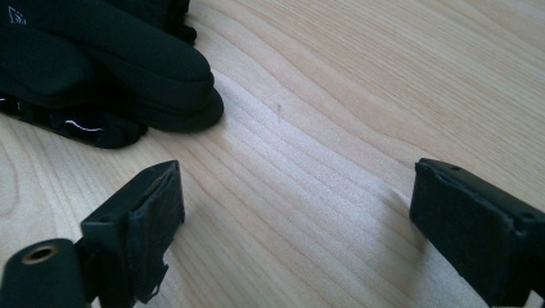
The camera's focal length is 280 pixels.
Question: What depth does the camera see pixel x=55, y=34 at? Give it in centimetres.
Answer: 9.8 centimetres

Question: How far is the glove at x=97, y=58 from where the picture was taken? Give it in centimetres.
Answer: 10.0 centimetres

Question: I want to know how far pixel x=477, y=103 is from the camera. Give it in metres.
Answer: 0.127 metres

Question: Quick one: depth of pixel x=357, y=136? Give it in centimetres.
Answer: 11.8 centimetres

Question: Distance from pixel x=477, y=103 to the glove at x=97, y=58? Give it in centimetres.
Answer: 16.0 centimetres

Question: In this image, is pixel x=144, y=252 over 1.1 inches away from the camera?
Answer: yes

